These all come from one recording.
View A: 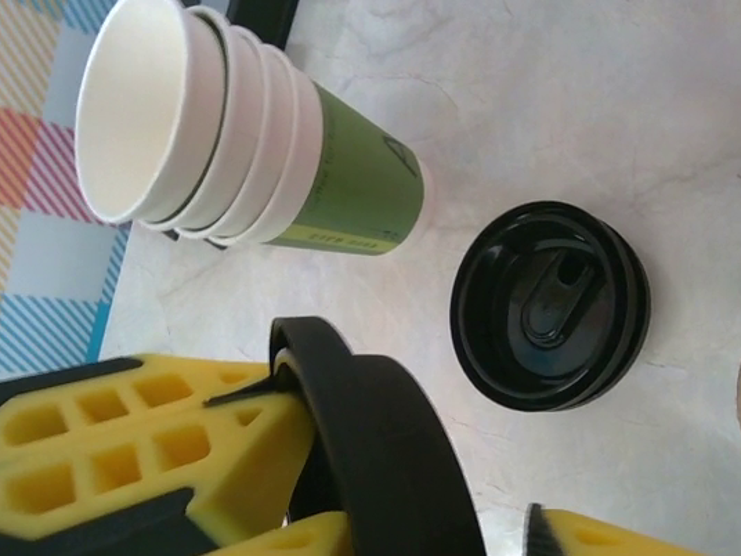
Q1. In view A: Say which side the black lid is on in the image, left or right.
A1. right

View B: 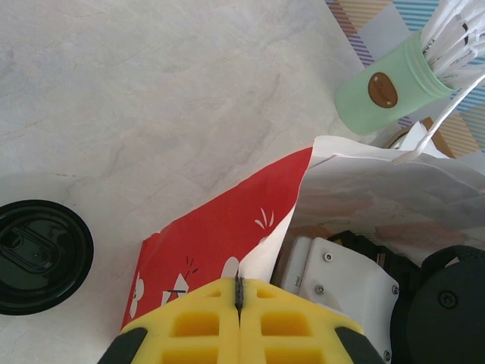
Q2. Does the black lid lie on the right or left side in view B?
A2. left

